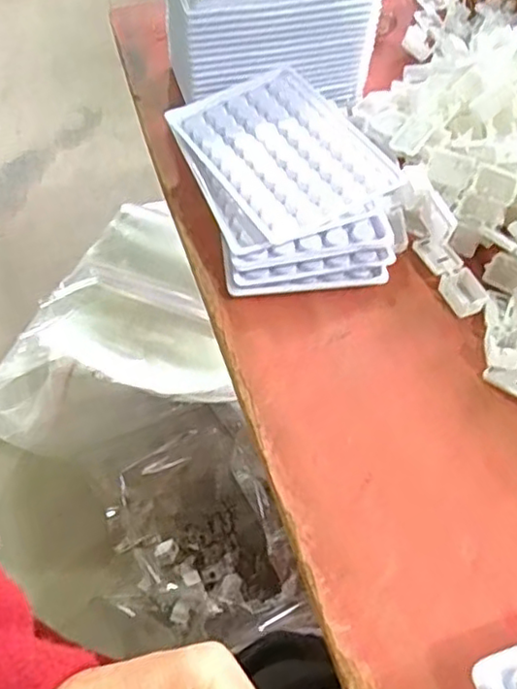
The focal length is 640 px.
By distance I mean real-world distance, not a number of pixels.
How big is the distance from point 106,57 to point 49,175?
370 millimetres

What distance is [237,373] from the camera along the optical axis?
0.340m

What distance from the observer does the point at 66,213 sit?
114.9 cm

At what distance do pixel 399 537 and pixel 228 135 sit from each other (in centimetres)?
25.1

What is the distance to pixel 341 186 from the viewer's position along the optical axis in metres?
0.367

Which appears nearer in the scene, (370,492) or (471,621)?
(471,621)

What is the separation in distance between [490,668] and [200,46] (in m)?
0.370

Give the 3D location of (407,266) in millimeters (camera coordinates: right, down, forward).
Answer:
(89, -47, 380)

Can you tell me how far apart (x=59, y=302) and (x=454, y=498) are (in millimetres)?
649

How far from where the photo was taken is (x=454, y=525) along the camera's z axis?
0.296 meters

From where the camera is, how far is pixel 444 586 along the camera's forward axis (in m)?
0.282

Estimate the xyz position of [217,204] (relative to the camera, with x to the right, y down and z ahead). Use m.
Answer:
(-0.024, -0.082, 0.373)

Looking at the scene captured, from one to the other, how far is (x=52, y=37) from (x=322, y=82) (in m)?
1.202

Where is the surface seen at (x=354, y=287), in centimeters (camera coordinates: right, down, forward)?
(5.6, -3.3, 36.9)

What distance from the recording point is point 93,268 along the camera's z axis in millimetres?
843

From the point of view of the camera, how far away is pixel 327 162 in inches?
14.92

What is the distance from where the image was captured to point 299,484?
0.307 metres

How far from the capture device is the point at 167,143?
1.425 ft

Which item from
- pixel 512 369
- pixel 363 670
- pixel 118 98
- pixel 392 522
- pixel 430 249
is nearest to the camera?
pixel 363 670

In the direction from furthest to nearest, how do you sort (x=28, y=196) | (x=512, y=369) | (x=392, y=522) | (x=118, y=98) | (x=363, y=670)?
(x=118, y=98)
(x=28, y=196)
(x=512, y=369)
(x=392, y=522)
(x=363, y=670)

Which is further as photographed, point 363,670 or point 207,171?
point 207,171

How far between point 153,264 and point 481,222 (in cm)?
52.7

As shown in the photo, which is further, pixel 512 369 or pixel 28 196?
pixel 28 196
